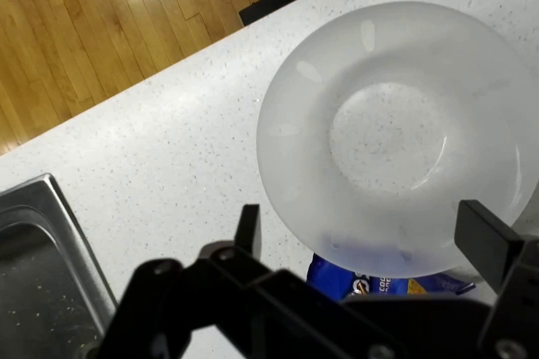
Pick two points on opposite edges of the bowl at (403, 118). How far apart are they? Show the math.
Actual size ~ 19.9 cm
Opposite edges: (288, 227), (511, 49)
Size in the image = sqrt((511 - 288)**2 + (227 - 49)**2) = 285 px
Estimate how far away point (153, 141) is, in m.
0.397
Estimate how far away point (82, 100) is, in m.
1.390
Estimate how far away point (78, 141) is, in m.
0.417
